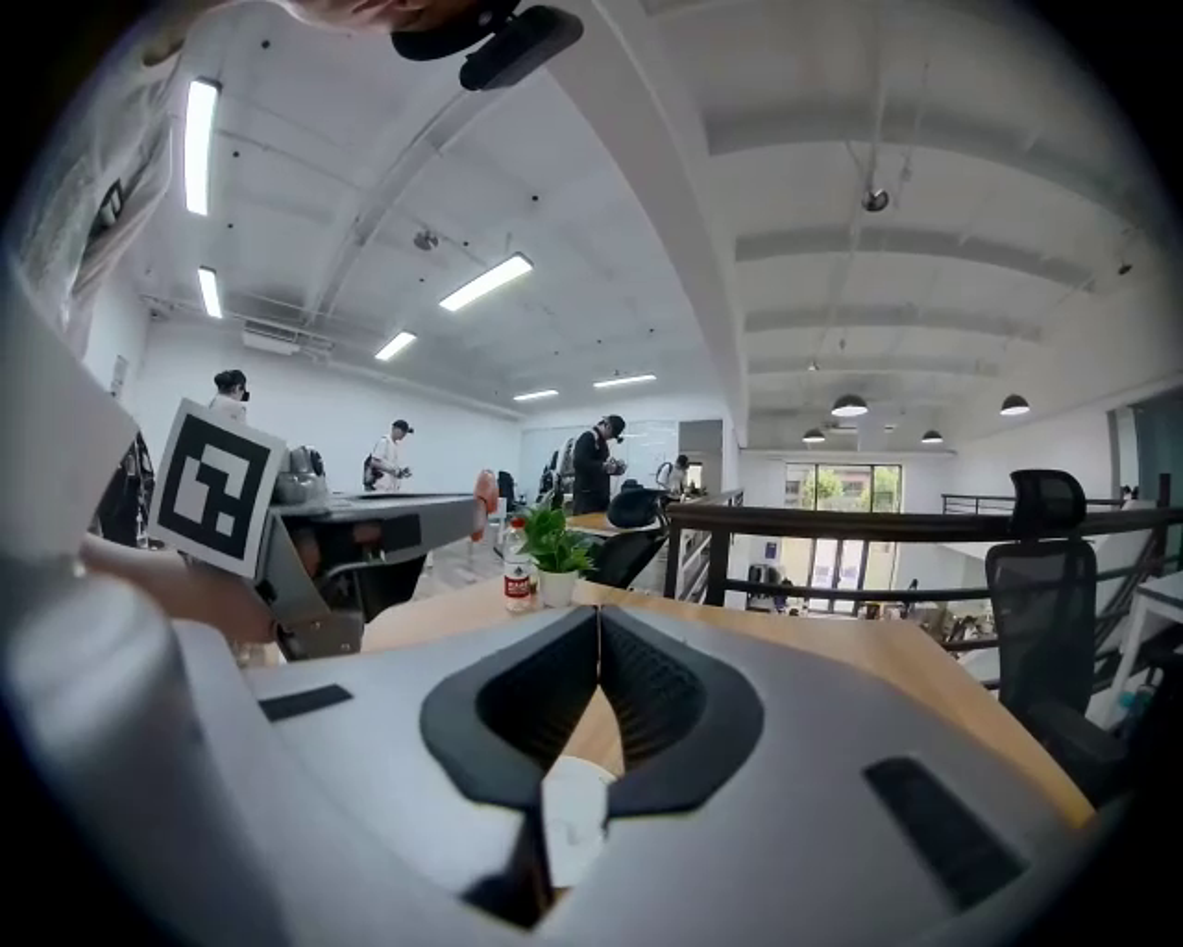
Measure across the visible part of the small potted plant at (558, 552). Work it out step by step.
Physical span ≈ 22.5 cm
Edge pixels: (545, 509), (572, 594)
Span in pixels = √((572 − 545)² + (594 − 509)²) = 89 px
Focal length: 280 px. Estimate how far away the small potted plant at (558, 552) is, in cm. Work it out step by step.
Depth = focal length × physical span / span in pixels = 280 × 22.5 / 89 = 70.8 cm
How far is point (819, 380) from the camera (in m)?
4.638
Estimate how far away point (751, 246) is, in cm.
233.4
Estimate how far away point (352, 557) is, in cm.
12.6
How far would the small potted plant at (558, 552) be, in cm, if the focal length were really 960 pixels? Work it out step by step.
Depth = focal length × physical span / span in pixels = 960 × 22.5 / 89 = 242.7 cm
